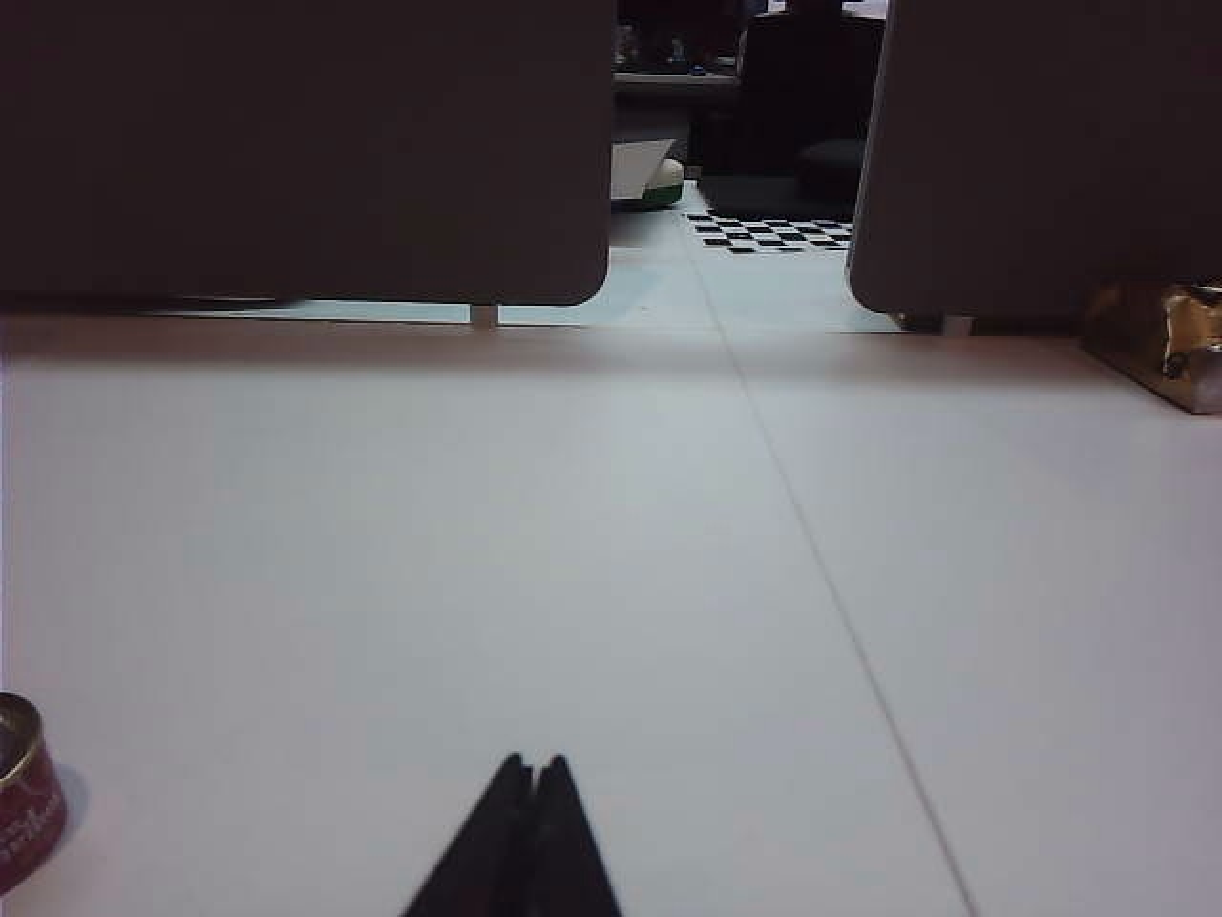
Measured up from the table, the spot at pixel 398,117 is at 0.16 m.
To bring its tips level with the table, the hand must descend 0.16 m.
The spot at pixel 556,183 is 0.12 m above the table.
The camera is 0.24 m above the table.
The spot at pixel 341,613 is 0.00 m above the table.
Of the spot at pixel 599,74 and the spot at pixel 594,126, the spot at pixel 594,126 is lower.
